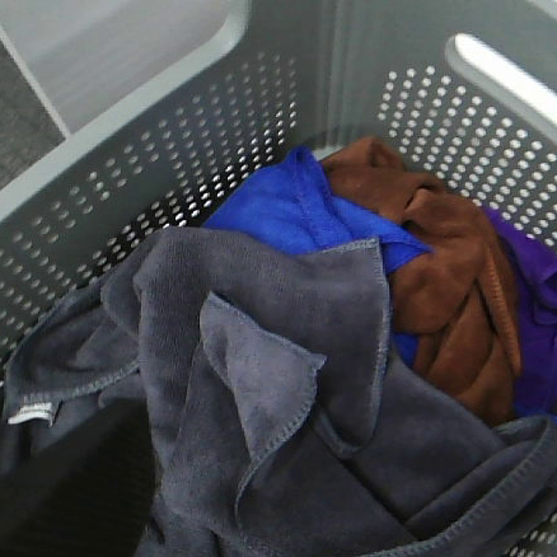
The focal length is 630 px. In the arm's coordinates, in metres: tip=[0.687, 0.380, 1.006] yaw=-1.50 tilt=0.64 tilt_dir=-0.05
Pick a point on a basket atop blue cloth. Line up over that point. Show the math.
Basket atop blue cloth: at (286, 210)
Going straight down, the gripper lands at: (314, 449)
Offset right in the picture ≈ -0.019 m
Offset up in the picture ≈ 0.131 m
Picture right, in the arm's axes = (cos(yaw), sin(yaw)) = (cos(-1.50), sin(-1.50)) = (0.071, -0.997)
Picture up, in the arm's axes = (-sin(yaw), cos(yaw)) = (0.997, 0.071)
Move = offset right × picture right + offset up × picture up = -0.019 × (0.071, -0.997) + 0.131 × (0.997, 0.071) = (0.129, 0.028) m
New position = tip + move = (0.687, 0.380) + (0.129, 0.028) = (0.816, 0.408) m
Distance to move = √(0.129² + 0.028²) = 0.132 m
Lined up before moving (within 0.02 m)? 0.132 ≥ 0.02, so no
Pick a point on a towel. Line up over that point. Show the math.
Towel: at (300, 420)
Going straight down, the gripper lands at: (314, 449)
Offset right in the picture ≈ -0.008 m
Offset up in the picture ≈ 0.011 m
Picture right, in the arm's axes = (cos(yaw), sin(yaw)) = (cos(-1.50), sin(-1.50)) = (0.071, -0.997)
Picture up, in the arm's axes = (-sin(yaw), cos(yaw)) = (0.997, 0.071)
Move = offset right × picture right + offset up × picture up = -0.008 × (0.071, -0.997) + 0.011 × (0.997, 0.071) = (0.010, 0.009) m
New position = tip + move = (0.687, 0.380) + (0.010, 0.009) = (0.697, 0.389) m
Distance to move = √(0.010² + 0.009²) = 0.013 m
Lined up before moving (within 0.02 m)? 0.013 < 0.02, so yes
